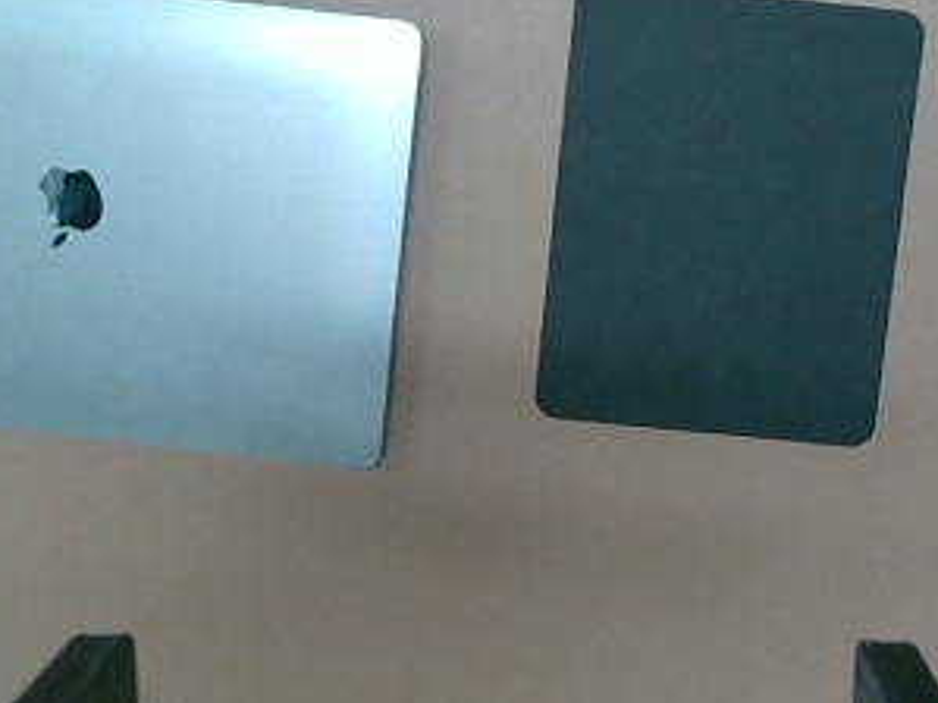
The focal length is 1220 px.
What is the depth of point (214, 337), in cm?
57.2
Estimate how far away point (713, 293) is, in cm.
57.6
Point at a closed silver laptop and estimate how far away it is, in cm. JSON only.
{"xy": [79, 214], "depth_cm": 56.6}
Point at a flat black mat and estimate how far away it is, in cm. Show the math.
Position in the image: (729, 214)
Edges: (557, 196), (898, 231)
Size in the image = sqrt((898 - 557)^2 + (231 - 196)^2) = 343 px
True size: about 16.1 cm
Distance from the camera = focal length * true size / size in the image = 1220 * 16.1 / 343 = 57.3 cm
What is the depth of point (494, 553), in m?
0.587
